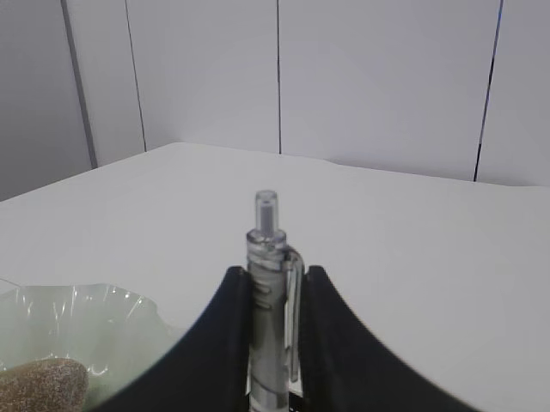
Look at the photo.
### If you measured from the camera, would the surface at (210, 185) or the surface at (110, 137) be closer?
the surface at (210, 185)

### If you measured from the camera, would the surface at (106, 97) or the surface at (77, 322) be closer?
the surface at (77, 322)

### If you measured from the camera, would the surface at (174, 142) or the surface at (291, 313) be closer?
the surface at (291, 313)

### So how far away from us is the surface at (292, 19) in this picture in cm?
84.9 centimetres

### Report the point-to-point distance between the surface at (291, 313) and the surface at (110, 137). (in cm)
119.7 centimetres

